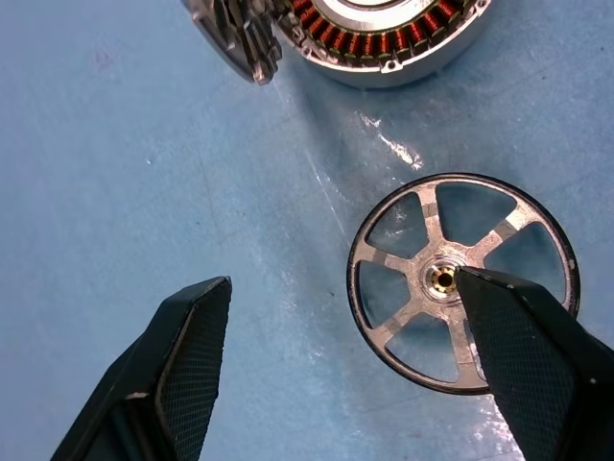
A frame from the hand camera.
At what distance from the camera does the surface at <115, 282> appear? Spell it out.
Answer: Twenty-two centimetres
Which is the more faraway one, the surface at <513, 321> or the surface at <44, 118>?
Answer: The surface at <44, 118>
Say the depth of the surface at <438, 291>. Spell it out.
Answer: Fourteen centimetres
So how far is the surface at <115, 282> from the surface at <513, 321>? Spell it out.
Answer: Twenty-one centimetres
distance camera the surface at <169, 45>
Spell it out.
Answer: Nineteen centimetres
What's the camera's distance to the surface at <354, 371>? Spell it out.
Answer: Nineteen centimetres
